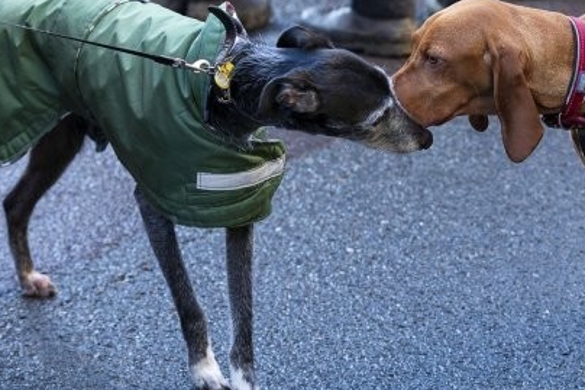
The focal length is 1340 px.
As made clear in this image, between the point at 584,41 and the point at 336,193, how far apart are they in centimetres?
169

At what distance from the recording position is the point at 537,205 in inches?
177

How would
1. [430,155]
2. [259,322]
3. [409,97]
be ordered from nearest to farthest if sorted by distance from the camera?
[409,97] < [259,322] < [430,155]

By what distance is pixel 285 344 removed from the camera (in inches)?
148

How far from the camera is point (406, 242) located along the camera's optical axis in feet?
14.0

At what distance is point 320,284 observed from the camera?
4.04 metres

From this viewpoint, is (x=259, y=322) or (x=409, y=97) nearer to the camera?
(x=409, y=97)

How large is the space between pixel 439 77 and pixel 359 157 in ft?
6.13

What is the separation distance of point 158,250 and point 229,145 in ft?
1.36

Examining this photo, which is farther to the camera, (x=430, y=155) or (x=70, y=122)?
(x=430, y=155)

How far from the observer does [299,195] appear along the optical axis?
463 cm

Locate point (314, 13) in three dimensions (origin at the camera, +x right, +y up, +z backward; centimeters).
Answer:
(10, 80, -590)

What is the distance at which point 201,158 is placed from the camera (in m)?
3.26

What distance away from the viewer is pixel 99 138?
3.75 m

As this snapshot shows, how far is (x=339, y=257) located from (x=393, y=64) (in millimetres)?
1500

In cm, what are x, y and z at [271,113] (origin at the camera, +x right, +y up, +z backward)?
(-5, 19, -319)

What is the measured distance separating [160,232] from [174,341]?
1.40 ft

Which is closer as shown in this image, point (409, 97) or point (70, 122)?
point (409, 97)

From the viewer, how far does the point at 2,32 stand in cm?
360

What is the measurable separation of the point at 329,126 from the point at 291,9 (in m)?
2.91

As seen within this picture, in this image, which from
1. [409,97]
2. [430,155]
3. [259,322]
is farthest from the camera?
[430,155]

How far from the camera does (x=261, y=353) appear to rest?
3713 mm

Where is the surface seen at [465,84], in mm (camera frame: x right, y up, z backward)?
(395, 251, -3028)
